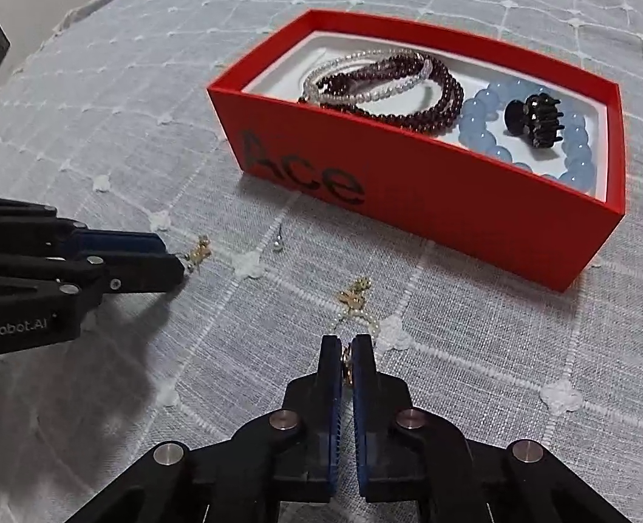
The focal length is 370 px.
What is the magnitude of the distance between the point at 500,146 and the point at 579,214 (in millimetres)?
45

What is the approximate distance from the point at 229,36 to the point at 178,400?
324 mm

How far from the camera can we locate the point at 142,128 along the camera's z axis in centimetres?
25.3

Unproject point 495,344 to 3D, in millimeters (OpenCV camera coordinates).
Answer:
(66, 32, 131)

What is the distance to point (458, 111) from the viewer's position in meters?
0.147

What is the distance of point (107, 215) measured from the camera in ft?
0.691

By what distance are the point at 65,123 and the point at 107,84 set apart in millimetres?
62

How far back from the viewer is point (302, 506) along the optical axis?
0.378 feet

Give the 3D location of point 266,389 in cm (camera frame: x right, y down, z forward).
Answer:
(-2.2, 5.0, 14.2)

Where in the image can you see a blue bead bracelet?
(483,141)

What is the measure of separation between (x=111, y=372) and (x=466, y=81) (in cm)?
22.2

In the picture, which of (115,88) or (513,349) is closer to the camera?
(513,349)

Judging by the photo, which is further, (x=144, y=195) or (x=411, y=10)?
(x=411, y=10)

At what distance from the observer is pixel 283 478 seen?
6.7cm

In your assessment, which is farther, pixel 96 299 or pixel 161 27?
pixel 161 27

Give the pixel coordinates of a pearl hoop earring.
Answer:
(356, 309)

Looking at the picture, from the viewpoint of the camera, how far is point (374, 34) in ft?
0.592

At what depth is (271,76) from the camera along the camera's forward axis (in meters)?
0.178

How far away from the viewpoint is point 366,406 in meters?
0.085
